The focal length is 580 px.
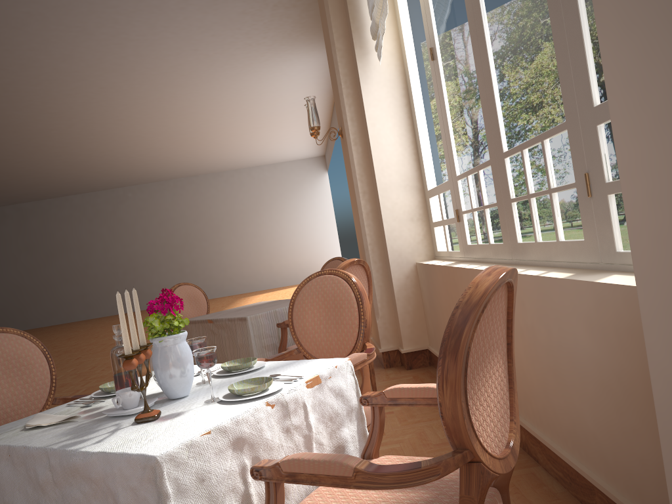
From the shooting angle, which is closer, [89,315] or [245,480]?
[245,480]

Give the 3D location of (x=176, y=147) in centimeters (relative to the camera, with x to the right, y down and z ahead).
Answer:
(-385, -269, 1410)

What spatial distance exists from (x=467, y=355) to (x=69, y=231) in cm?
1964

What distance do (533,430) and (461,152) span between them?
5.35 feet

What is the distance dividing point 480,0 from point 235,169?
1675 cm

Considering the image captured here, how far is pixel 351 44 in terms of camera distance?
4.51 m

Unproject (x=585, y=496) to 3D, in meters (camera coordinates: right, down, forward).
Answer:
(0.85, 0.81, 1.98)

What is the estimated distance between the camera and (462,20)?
291 cm

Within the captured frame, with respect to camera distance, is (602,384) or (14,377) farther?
(14,377)

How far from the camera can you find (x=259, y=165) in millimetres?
18833

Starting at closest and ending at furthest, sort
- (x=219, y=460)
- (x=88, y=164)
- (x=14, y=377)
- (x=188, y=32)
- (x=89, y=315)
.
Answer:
(x=219, y=460) → (x=14, y=377) → (x=188, y=32) → (x=88, y=164) → (x=89, y=315)

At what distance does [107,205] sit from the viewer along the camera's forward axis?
61.1 feet

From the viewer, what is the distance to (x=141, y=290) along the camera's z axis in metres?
18.7

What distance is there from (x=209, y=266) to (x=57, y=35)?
1232 centimetres

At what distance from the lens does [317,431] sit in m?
1.58

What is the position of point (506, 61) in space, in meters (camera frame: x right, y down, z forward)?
(0.72, -0.83, 2.44)

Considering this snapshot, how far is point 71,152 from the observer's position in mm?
12780

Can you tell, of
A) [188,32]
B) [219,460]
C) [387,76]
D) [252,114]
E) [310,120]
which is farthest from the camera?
[252,114]

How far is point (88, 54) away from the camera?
754 cm

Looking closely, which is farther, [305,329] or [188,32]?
[188,32]

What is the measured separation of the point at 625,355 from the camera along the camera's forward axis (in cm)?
156

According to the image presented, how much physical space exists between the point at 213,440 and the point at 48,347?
11345mm

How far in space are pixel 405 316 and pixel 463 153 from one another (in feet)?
5.11
